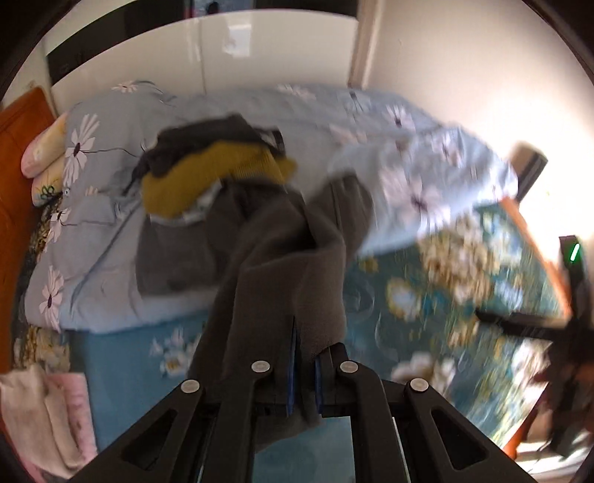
Prompt: I want to know how far the pale blue flowered duvet @ <111, 208> is from the camera. Measure in metres. No need to be exact. Tell me briefly.
Response: 0.40m from the camera.

Prompt: How far does the camera sit from pixel <187, 218>? Measure in metres. No need to be exact. Tell me briefly.
Response: Looks like 0.37m.

Prompt: How far back from the lens is the mustard-yellow knit @ <208, 175>? Measure in metres. No need to be exact. Answer in a sentence.
Response: The depth is 0.37m.

Prompt: In terms of distance to the camera, which is greater: pixel <187, 282> or pixel <473, 281>? Tell me briefly.
Response: Pixel <473, 281>.

Prompt: What's the distance to pixel <111, 316> from the camera position? Measure in metres. No need to be exact. Answer in a sentence.
Response: I'd say 0.28m.

Prompt: From where this photo was taken, how far away is pixel <429, 282>? Measure in metres. No need to be exact. Tell me briefly.
Response: 0.43m.

Prompt: Which is nearest the camera out of pixel <139, 216> and pixel <128, 347>? Answer in a sentence.
Response: I'd say pixel <128, 347>.

Prompt: What distance separates the pale blue flowered duvet @ <111, 208> from the mustard-yellow knit @ <208, 175>? Measure in metres. No need to be exact. Tell me briefly.
Response: Roughly 0.29m.

